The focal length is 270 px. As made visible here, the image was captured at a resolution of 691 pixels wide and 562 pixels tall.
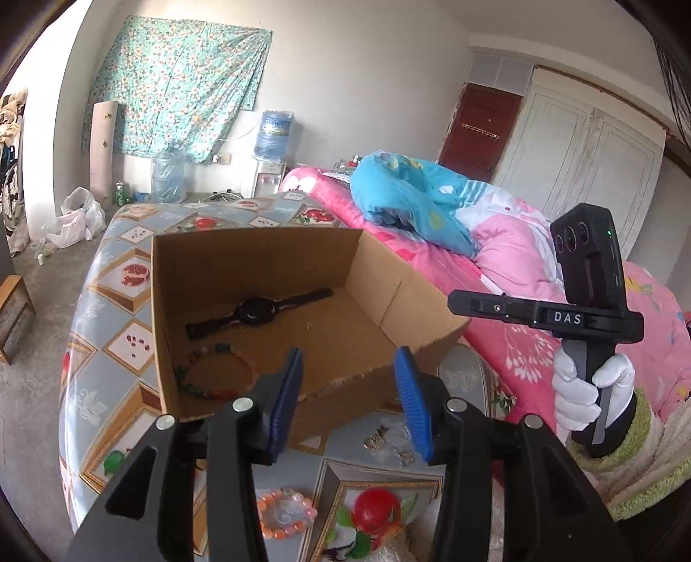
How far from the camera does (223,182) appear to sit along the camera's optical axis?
1.755m

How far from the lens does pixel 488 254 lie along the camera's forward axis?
24.30 inches

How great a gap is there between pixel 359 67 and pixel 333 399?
244.5 centimetres

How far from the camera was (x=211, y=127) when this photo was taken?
143.8 cm

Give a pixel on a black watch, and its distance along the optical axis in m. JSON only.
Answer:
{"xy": [257, 310], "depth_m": 0.307}

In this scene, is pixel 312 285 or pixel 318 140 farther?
pixel 318 140

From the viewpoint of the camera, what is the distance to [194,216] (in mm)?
474

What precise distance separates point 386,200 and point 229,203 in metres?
0.371

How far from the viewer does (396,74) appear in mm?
1817

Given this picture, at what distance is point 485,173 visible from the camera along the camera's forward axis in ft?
7.609

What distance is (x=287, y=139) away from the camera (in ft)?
5.498

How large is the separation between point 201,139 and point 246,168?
443 mm

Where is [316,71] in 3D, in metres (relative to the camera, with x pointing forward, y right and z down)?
(1.529, -0.227, -1.693)

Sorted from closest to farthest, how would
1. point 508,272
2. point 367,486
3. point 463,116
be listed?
point 367,486, point 508,272, point 463,116

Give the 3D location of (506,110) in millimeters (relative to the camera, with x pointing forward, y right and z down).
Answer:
(1898, 1668, -1866)

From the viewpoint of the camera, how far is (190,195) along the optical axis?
1.627 meters

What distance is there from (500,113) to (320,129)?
6.253 feet

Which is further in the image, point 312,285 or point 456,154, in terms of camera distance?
point 456,154

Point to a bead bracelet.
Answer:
[215, 372]

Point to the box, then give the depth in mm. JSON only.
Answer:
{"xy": [259, 254], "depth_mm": 300}
